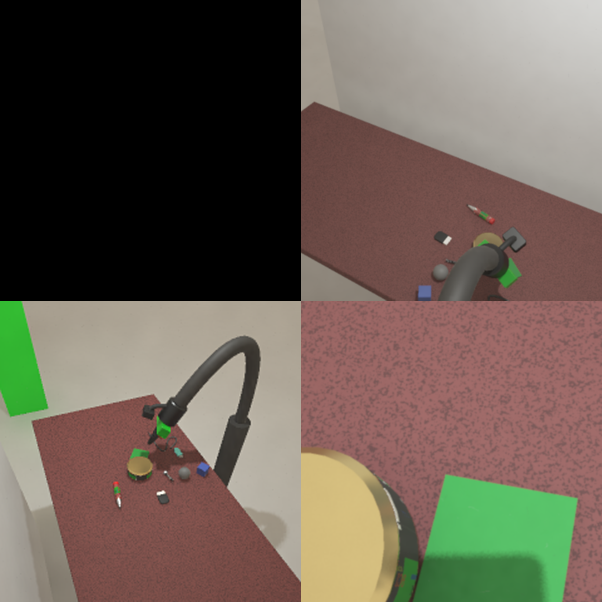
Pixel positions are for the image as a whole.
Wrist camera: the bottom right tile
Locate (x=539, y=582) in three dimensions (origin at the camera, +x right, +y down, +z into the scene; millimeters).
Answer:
(35, 52, 156)

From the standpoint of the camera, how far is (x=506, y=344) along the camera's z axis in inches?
7.93

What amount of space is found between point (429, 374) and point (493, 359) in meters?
0.033

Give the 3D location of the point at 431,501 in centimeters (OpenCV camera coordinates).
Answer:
(-0.9, 2.2, 18.0)

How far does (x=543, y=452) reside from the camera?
17.8 centimetres

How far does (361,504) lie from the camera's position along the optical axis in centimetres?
14.8

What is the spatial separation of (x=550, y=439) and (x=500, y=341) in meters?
0.059

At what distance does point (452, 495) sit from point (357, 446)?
5.5 cm

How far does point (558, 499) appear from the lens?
0.166 meters

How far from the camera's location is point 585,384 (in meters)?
0.185

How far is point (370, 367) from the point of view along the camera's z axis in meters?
0.212

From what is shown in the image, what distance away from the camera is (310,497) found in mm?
153

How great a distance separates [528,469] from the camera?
177 mm

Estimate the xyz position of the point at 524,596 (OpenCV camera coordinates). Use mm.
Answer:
(29, 57, 156)

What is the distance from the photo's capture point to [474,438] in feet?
0.613
